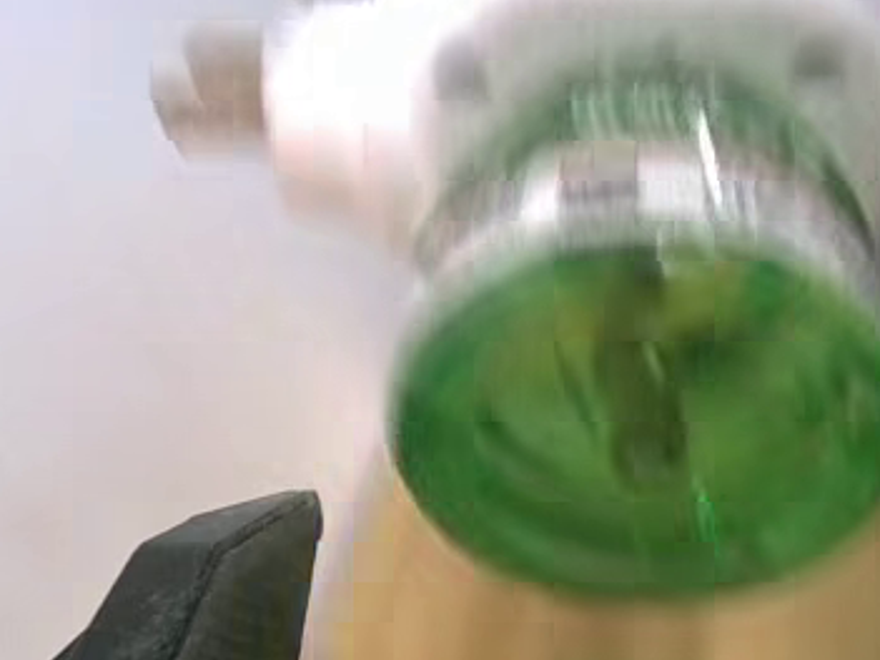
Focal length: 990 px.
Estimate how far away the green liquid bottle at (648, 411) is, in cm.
10.4
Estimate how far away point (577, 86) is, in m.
0.099
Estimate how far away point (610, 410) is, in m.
0.097
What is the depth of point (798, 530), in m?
0.105
